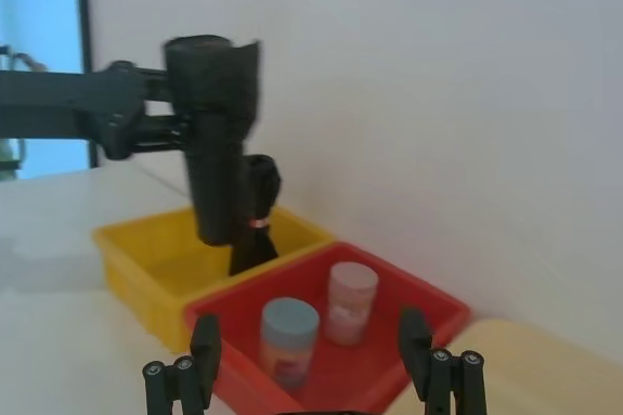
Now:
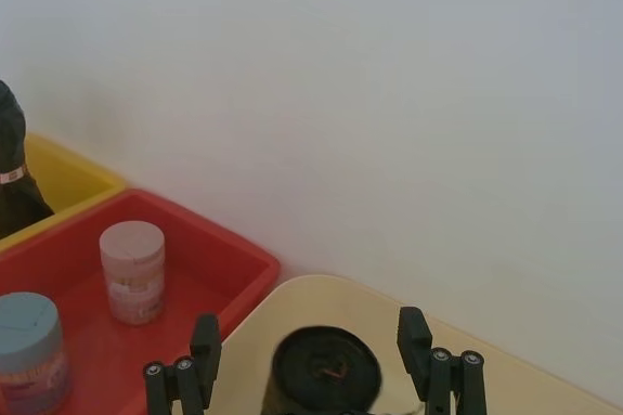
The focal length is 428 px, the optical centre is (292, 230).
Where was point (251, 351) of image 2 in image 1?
hidden
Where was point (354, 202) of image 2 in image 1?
[544, 258]
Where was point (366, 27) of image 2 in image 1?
[567, 125]
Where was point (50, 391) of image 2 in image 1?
[301, 375]
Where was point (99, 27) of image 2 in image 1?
[336, 123]
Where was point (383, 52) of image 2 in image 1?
[580, 142]
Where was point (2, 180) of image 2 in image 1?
[257, 225]
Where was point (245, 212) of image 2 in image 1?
[437, 265]
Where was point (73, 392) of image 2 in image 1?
[305, 385]
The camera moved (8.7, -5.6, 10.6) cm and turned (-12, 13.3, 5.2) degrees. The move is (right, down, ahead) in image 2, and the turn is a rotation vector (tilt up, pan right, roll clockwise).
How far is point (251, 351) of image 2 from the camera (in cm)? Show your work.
Same point in image 1: hidden, so can't triangulate
Depth ~ 31.9 cm
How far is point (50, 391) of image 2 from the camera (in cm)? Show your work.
Same point in image 1: (301, 375)
Lens distortion: small
With the camera's turn undone = (301, 375) rotated by (12, -13.3, -5.2) degrees = (211, 285)
Parallax in x = 211 - 50 = 161 px
Pixels from centre = 211 - 292 = -81 px
Depth = (focal length * move right - pixels from centre * move ahead) / parallax = (428 * 8.7 - (-81) * 10.6) / 161 = (3723.6 - (-858.6)) / 161 = 4582.2 / 161 = 28.5 cm
